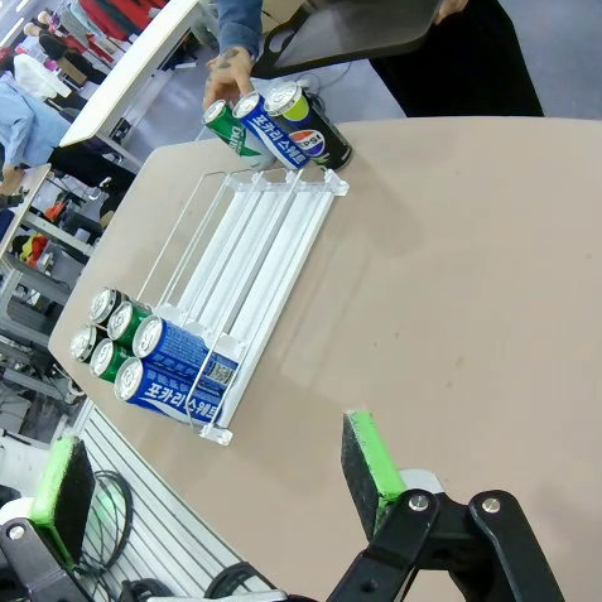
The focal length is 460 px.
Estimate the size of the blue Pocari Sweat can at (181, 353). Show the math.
True size ~ 13.2 cm
Endpoints: (136, 331), (231, 378)
Size in pixels = sqrt((231 - 136)**2 + (378 - 331)**2) = 106 px
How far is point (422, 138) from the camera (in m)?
0.546
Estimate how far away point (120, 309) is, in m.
0.578
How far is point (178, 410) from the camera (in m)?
0.527
